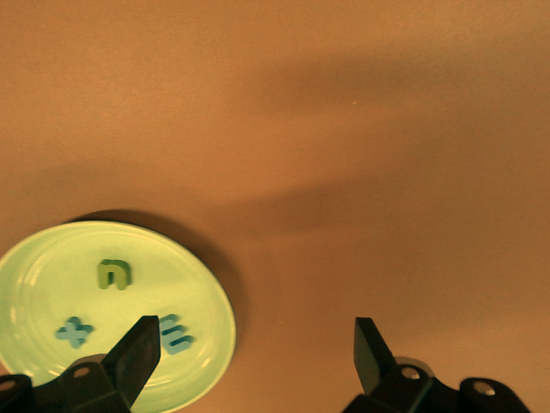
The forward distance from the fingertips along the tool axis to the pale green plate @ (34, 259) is 4.0 inches.
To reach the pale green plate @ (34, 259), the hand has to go left.
